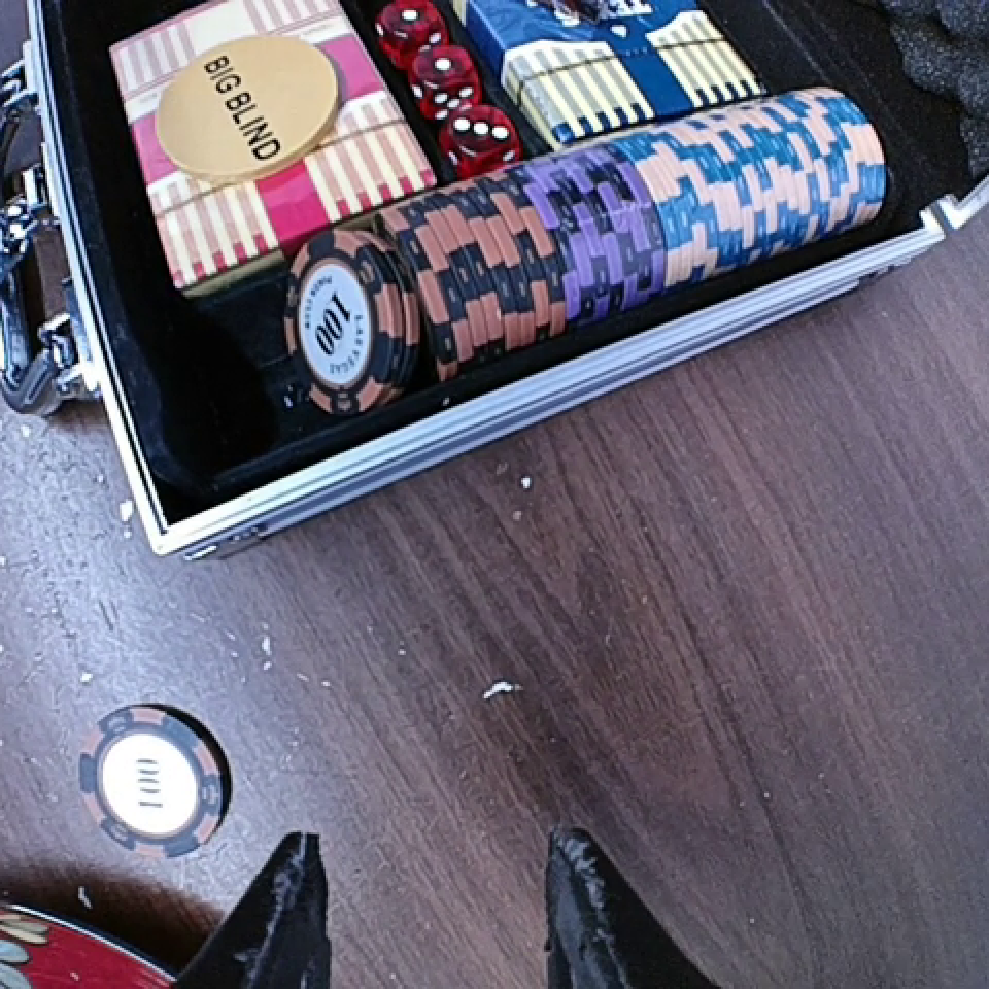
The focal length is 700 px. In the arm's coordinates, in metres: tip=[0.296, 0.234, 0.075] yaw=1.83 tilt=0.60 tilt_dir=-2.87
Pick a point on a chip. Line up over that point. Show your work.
Chip: pixel (153, 771)
Going straight down, the gripper lands at: (439, 773)
Error right in the picture ≈ -0.071 m
Error up in the picture ≈ -0.001 m
Picture right, in the arm's axes = (cos(yaw), sin(yaw)) = (cos(1.83), sin(1.83)) = (-0.256, 0.967)
Picture up, in the arm's axes = (-sin(yaw), cos(yaw)) = (-0.967, -0.256)
Move = error right × picture right + error up × picture up = -0.071 × (-0.256, 0.967) + (-0.001) × (-0.967, -0.256) = (0.019, -0.068) m
New position = tip + move = (0.296, 0.234) + (0.019, -0.068) = (0.315, 0.166) m
Distance to move = √(0.019² + (-0.068)²) = 0.071 m
Lined up before moving (within 0.02 m)? 0.071 ≥ 0.02, so no
